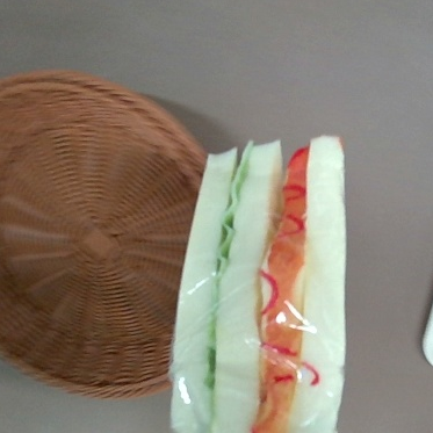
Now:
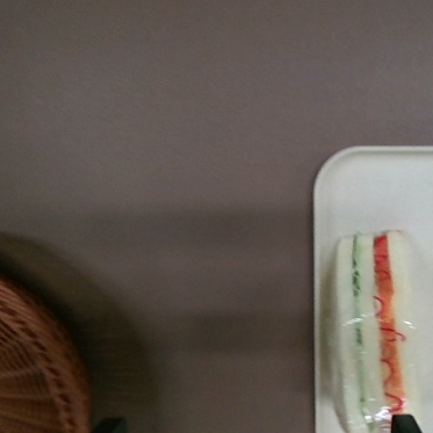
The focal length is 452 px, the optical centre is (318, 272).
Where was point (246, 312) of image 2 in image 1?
[390, 221]
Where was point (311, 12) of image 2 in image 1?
out of view
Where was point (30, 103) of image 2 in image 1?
out of view
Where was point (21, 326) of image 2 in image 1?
hidden
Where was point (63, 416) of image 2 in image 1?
hidden
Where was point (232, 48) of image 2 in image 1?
out of view
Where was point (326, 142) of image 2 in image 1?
out of view
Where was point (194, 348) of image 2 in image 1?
hidden
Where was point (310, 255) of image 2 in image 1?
out of view
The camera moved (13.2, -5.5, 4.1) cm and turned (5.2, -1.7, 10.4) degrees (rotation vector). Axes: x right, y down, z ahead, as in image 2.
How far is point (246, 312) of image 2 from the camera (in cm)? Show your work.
Same point in image 1: (390, 221)
Lens distortion: small
With the camera's turn undone = (390, 221) rotated by (-5.2, 1.7, -10.4) degrees = (396, 249)
Shift in x = 396 − 246 = 150 px
Pixels from centre = 396 − 318 = 78 px
Depth = (focal length × move right − pixels from centre × move ahead) ÷ shift = (452 × 13.2 − 78 × 4.1) ÷ 150 = (5966.4 − 319.8) ÷ 150 = 5646.6 ÷ 150 = 37.6 cm
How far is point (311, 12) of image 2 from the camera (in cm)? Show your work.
Same point in image 1: out of view, so can't triangulate
Depth ≈ 31.1 cm
